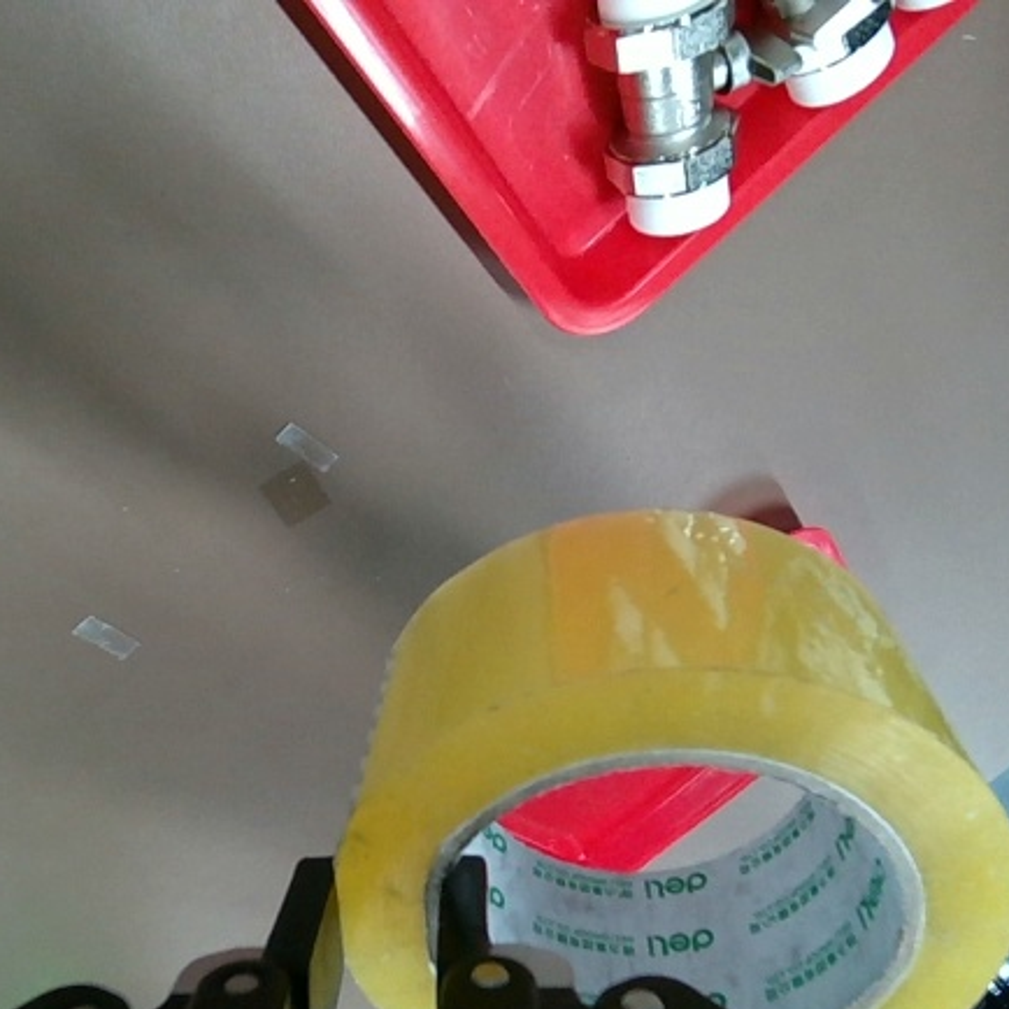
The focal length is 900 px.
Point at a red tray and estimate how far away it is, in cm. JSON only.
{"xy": [494, 94], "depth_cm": 33.3}
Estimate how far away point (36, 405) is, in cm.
33.8
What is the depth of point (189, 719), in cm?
47.6
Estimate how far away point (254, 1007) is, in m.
0.112
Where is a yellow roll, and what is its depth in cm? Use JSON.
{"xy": [638, 638], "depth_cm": 13.4}
